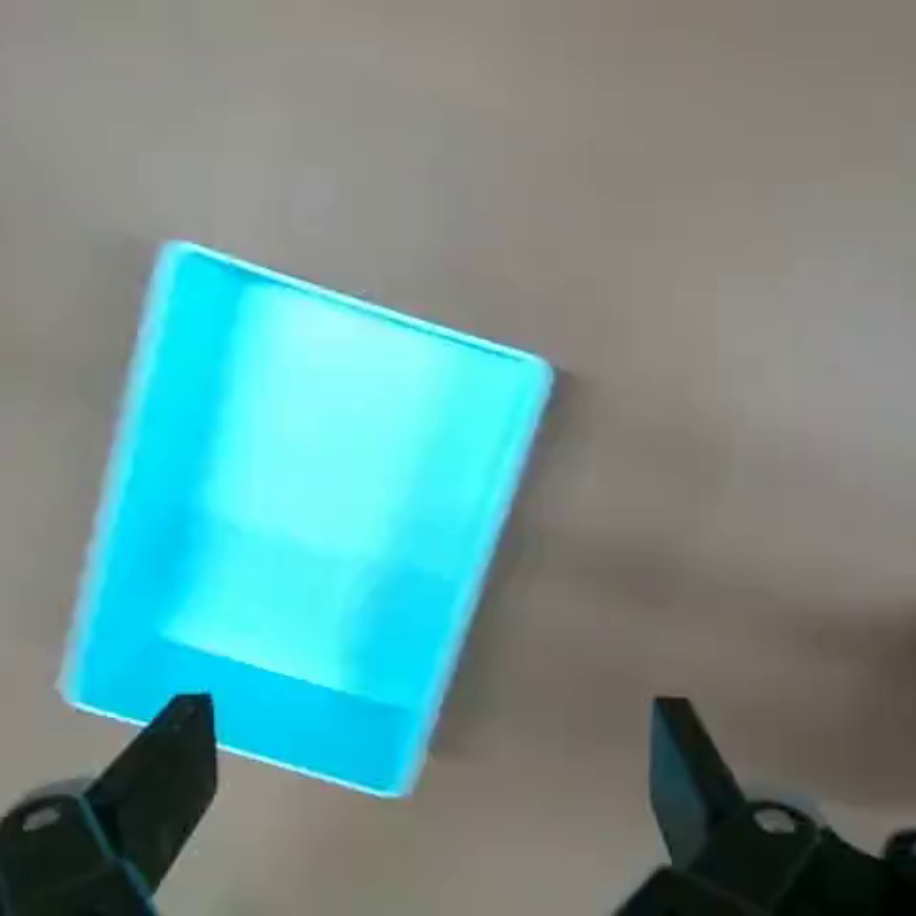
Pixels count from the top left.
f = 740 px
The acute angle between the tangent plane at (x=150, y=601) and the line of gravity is 8°.
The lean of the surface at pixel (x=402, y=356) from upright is 89°.
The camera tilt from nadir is 11°.
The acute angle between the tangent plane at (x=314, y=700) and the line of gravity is 5°.
